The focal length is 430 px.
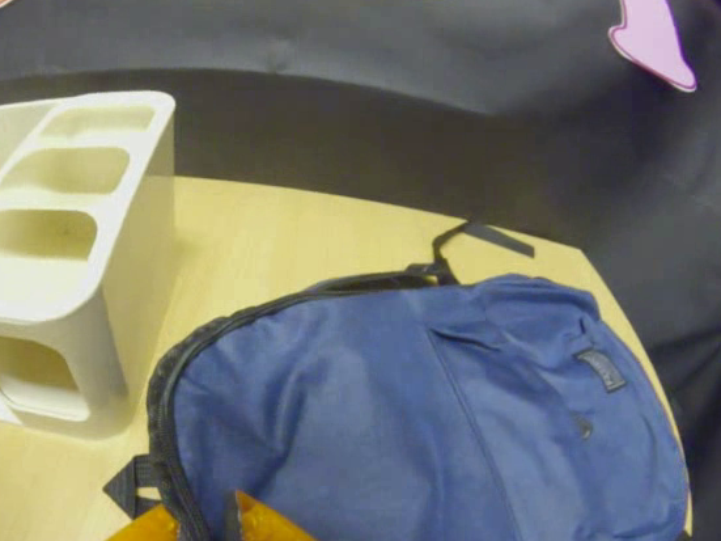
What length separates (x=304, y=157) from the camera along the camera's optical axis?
60.3 centimetres

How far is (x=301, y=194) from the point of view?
628 mm

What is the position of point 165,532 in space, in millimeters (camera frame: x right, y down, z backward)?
(-49, 82, -89)

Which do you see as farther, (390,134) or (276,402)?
(390,134)

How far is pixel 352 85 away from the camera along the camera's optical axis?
20.57 inches

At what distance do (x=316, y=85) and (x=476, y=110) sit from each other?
0.690ft

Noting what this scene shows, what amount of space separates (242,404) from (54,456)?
0.154 meters

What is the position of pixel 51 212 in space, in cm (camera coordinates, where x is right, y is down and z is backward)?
(-19.3, -5.3, -22.7)

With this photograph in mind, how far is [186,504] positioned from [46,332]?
11.3cm

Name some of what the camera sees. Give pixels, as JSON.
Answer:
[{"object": "blue schoolbag", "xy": [424, 456]}, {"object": "dark zipper track", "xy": [165, 391]}, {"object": "white bookshelf", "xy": [29, 260]}]

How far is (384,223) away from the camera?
60.3cm

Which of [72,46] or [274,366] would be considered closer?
[274,366]

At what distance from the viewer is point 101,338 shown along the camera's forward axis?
0.604 feet

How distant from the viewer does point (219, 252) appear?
0.473 m

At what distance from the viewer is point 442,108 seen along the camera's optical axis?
53.5 centimetres

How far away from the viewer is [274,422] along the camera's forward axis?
25.5 cm

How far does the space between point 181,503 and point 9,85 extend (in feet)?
2.373
